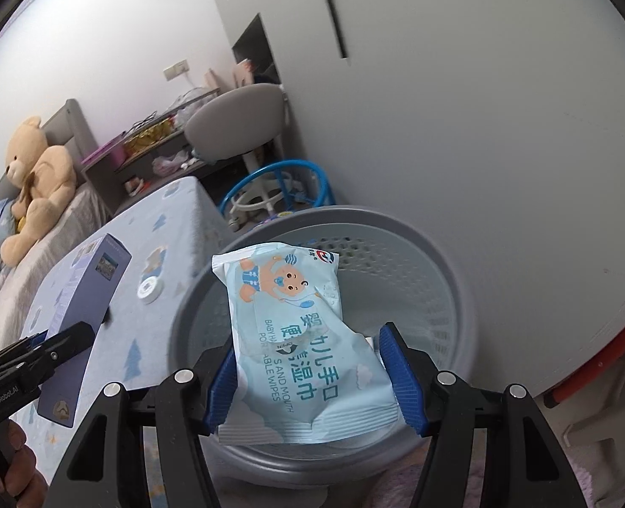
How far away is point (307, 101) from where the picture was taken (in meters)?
0.65

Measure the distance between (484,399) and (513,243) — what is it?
25.7 cm

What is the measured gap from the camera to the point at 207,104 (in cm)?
66.3

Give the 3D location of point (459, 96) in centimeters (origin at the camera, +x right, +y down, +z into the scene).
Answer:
(16.3, -17.7, 21.7)

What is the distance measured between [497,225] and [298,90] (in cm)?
66.3

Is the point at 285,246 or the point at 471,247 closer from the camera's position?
the point at 285,246

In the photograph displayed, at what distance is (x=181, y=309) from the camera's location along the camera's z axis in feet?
0.74

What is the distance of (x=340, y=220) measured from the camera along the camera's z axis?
286mm

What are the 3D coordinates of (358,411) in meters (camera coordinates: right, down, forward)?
(0.018, 0.062, 0.088)

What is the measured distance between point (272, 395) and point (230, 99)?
834 millimetres

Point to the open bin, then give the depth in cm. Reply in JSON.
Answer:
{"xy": [400, 265], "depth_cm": 26.6}

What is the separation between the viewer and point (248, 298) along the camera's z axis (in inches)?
4.36

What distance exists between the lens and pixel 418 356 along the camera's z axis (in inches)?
3.38

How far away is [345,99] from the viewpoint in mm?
456

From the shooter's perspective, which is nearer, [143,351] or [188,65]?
[143,351]

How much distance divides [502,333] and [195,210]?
554mm

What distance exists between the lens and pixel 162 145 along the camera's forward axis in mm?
1255

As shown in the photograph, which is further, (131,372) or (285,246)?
(131,372)

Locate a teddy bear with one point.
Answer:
[36,184]
